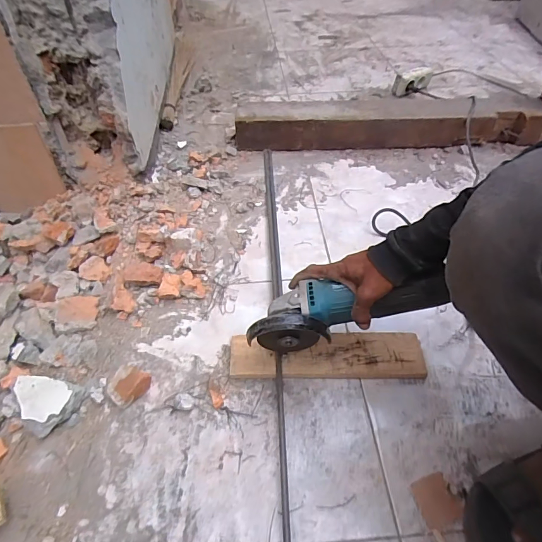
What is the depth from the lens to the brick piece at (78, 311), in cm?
65.7
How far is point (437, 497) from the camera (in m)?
0.460
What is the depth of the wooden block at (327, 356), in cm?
59.2
